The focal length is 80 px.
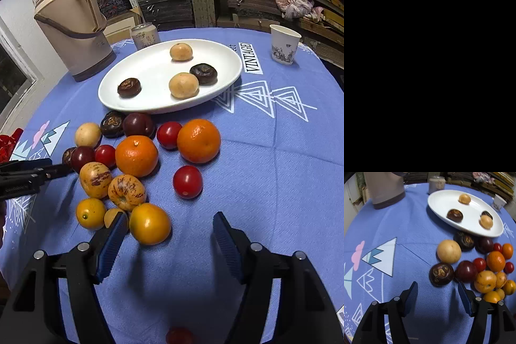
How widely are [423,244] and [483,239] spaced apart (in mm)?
129

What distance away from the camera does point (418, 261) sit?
6.14 inches

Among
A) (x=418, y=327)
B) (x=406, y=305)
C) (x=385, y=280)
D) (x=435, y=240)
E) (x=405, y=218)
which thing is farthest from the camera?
(x=405, y=218)

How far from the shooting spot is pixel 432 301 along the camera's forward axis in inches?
5.00

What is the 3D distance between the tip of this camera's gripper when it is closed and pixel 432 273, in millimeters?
19

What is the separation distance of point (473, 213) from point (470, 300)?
27.2 cm

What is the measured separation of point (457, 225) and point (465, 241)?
0.035 meters

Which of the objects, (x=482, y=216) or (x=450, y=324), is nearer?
(x=450, y=324)

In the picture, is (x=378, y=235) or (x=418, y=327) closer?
(x=418, y=327)

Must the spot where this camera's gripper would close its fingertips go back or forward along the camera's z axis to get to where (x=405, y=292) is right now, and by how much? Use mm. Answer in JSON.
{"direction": "back", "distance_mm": 41}

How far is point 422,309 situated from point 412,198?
36.9cm

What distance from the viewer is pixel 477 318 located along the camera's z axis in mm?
43

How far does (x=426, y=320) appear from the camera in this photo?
11.3 centimetres

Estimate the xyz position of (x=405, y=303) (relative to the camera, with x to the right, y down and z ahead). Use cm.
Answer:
(-2.6, 4.5, 7.1)

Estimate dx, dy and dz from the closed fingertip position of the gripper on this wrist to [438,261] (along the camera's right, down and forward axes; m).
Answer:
(0.003, -0.035, 0.028)

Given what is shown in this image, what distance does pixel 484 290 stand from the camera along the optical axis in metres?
0.111

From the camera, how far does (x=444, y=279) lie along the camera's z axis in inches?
4.88

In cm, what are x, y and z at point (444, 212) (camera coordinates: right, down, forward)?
(3.8, -13.1, 20.6)

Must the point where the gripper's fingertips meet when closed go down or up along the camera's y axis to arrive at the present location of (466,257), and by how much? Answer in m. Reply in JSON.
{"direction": "up", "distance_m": 0.043}

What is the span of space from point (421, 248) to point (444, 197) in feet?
0.754

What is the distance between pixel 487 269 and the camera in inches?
5.78

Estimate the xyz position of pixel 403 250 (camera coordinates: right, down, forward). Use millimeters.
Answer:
(-57, -17, 166)

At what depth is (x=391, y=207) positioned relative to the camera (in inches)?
9.49

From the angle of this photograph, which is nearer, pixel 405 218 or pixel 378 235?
pixel 378 235

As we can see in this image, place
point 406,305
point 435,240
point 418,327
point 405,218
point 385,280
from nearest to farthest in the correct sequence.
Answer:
point 406,305, point 418,327, point 385,280, point 435,240, point 405,218

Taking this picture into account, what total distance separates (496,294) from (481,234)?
123 mm

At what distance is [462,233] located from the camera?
0.516 ft
